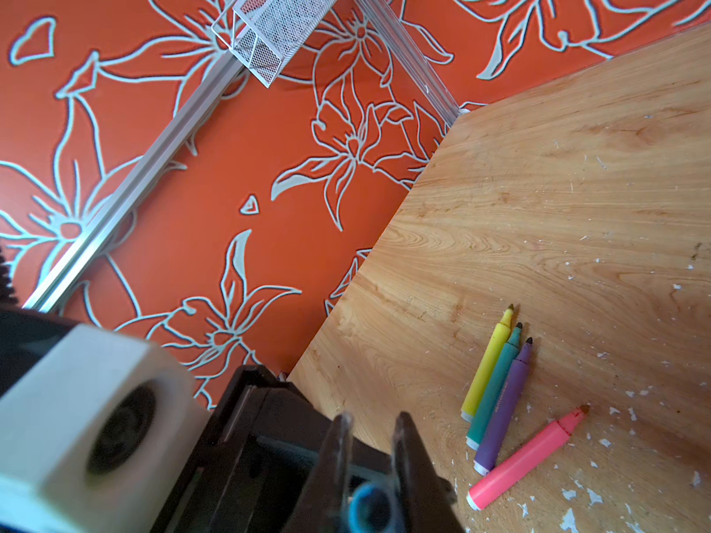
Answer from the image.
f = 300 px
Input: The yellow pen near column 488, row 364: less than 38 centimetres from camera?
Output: Yep
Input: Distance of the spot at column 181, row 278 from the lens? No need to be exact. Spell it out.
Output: Sixty centimetres
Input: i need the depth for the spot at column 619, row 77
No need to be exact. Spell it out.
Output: Thirty-nine centimetres
